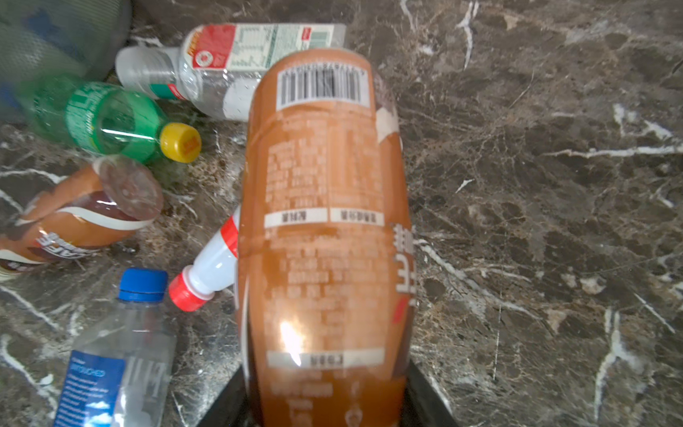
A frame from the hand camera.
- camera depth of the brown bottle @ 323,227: 6.6 centimeters
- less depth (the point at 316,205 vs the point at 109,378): the point at 316,205
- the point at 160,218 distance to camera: 24.1 centimeters
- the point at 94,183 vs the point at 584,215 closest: the point at 94,183
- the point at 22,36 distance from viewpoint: 22.3 centimeters
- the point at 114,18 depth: 27.6 centimeters
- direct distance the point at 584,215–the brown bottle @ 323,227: 24.4 centimeters
